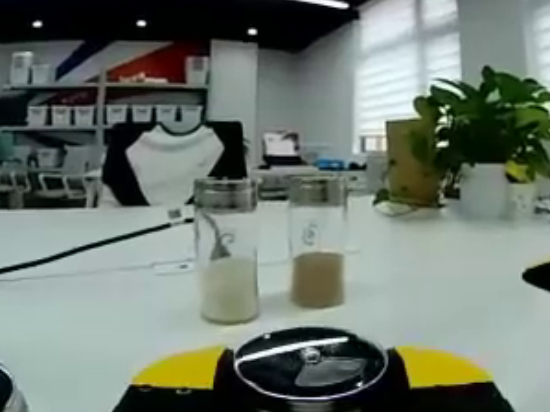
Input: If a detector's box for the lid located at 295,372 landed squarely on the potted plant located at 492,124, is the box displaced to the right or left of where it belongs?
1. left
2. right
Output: 2
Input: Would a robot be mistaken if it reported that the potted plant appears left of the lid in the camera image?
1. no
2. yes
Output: 2
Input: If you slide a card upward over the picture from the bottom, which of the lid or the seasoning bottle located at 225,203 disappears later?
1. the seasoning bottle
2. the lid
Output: 1
